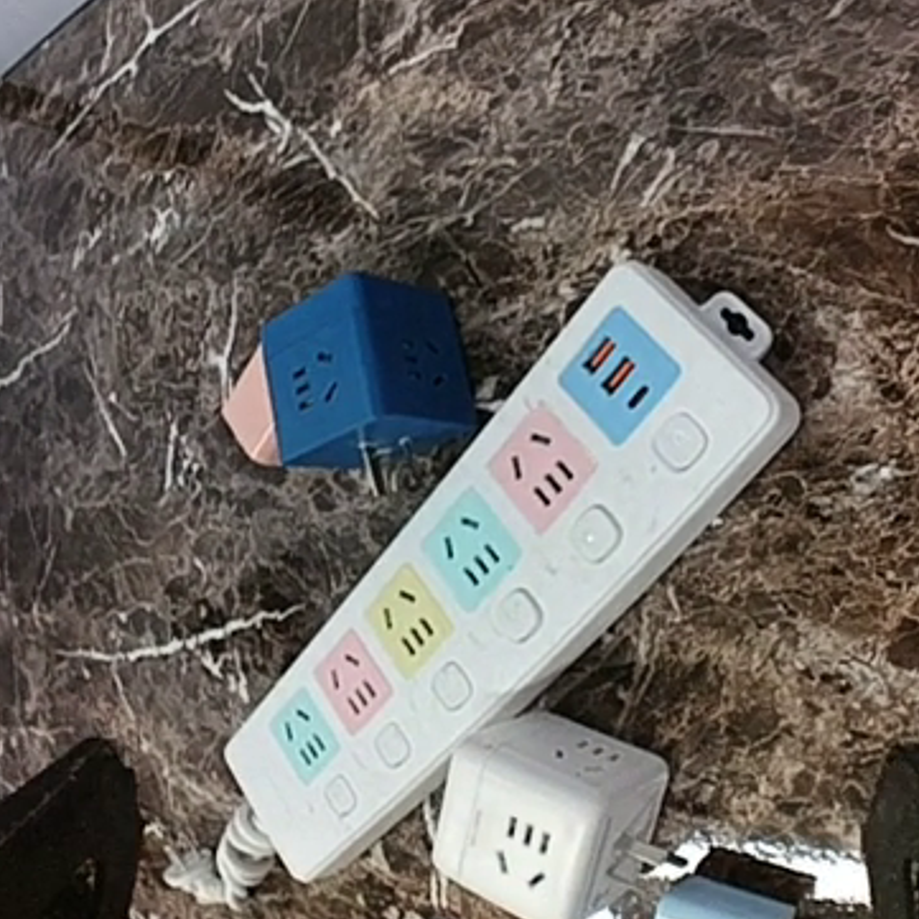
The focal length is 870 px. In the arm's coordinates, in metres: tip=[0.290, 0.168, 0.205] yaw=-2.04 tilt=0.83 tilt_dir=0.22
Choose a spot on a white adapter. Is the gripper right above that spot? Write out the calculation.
White adapter: pixel (553, 805)
Where the gripper would land: (862, 608)
Offset right in the picture ≈ -0.081 m
Offset up in the picture ≈ -0.059 m
Picture right, in the arm's axes = (cos(yaw), sin(yaw)) = (cos(-2.04), sin(-2.04)) = (-0.452, -0.892)
Picture up, in the arm's axes = (-sin(yaw), cos(yaw)) = (0.892, -0.452)
Move = offset right × picture right + offset up × picture up = -0.081 × (-0.452, -0.892) + (-0.059) × (0.892, -0.452) = (-0.016, 0.099) m
New position = tip + move = (0.290, 0.168) + (-0.016, 0.099) = (0.274, 0.267) m
Distance to move = √((-0.016)² + 0.099²) = 0.100 m
Lined up (within 0.02 m)? 0.100 ≥ 0.02, so no
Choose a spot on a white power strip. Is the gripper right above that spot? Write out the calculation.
White power strip: pixel (647, 413)
Where the gripper would land: (862, 608)
Offset right in the picture ≈ -0.061 m
Offset up in the picture ≈ 0.065 m
Picture right, in the arm's axes = (cos(yaw), sin(yaw)) = (cos(-2.04), sin(-2.04)) = (-0.452, -0.892)
Picture up, in the arm's axes = (-sin(yaw), cos(yaw)) = (0.892, -0.452)
Move = offset right × picture right + offset up × picture up = -0.061 × (-0.452, -0.892) + 0.065 × (0.892, -0.452) = (0.086, 0.025) m
New position = tip + move = (0.290, 0.168) + (0.086, 0.025) = (0.376, 0.193) m
Distance to move = √(0.086² + 0.025²) = 0.090 m
Lined up (within 0.02 m)? 0.090 ≥ 0.02, so no
